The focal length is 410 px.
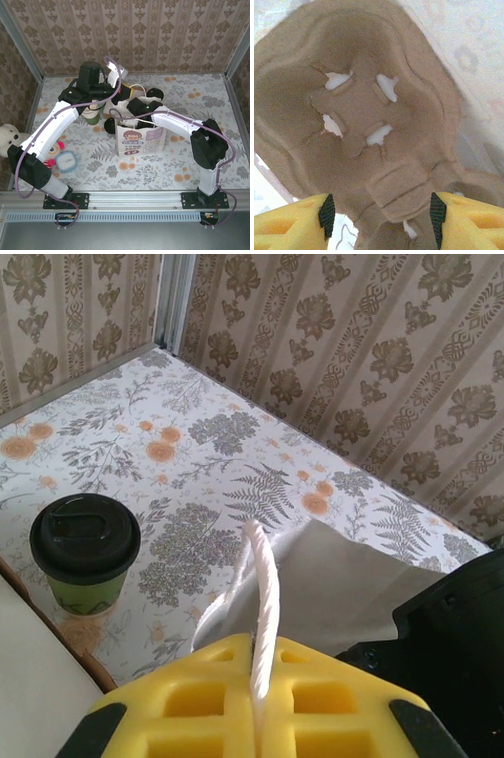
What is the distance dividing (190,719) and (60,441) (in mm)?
559

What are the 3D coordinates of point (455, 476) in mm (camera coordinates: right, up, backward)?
(349, 51, -697)

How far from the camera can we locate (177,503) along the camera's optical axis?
539 millimetres

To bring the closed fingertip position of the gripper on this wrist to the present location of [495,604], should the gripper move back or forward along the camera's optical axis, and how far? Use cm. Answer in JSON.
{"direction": "forward", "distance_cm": 3.6}

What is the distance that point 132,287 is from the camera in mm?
665

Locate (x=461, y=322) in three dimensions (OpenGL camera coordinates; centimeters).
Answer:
(29.1, 25.4, -56.4)

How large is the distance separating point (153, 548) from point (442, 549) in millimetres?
438

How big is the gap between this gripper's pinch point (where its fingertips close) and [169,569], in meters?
0.395

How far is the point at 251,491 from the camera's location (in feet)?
1.943

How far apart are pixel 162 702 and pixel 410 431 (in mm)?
702

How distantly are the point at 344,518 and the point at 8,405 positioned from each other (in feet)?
1.681

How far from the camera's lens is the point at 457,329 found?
571 millimetres

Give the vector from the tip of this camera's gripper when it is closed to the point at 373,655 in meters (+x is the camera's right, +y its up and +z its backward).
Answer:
(0.043, -0.020, -0.056)

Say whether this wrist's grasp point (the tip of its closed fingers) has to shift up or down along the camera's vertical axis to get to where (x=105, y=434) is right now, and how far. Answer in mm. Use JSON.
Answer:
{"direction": "up", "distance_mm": 137}

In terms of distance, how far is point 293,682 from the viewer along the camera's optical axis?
0.232 ft

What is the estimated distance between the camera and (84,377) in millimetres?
657

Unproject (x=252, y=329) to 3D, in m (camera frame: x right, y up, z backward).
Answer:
(0.001, 0.313, -0.722)

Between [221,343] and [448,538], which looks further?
[221,343]

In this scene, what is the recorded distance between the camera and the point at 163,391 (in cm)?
67.5

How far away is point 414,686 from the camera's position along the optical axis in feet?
0.481

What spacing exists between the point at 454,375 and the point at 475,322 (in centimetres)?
7.5

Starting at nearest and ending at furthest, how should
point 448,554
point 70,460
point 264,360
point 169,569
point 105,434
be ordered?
point 169,569, point 70,460, point 105,434, point 448,554, point 264,360

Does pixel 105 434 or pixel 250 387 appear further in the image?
pixel 250 387

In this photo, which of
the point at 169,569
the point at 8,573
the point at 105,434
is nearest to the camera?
the point at 8,573

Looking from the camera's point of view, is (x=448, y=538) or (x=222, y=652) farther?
(x=448, y=538)

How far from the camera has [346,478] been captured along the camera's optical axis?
67.2 centimetres

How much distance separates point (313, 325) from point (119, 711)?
0.696 metres
